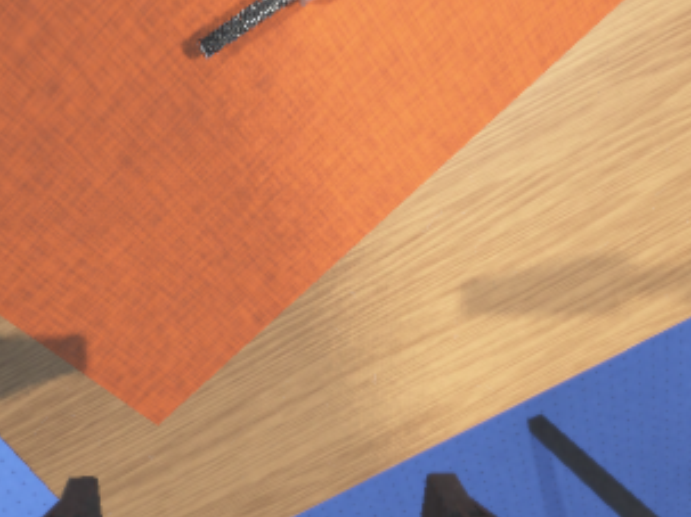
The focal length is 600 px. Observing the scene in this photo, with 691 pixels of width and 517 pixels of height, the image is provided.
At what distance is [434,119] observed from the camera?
302 mm

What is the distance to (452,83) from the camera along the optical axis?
0.982 feet

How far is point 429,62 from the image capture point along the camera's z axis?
29.1cm

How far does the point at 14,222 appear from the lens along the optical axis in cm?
23.9

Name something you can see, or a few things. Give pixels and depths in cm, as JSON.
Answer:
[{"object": "bolt", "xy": [267, 5], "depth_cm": 24.5}]
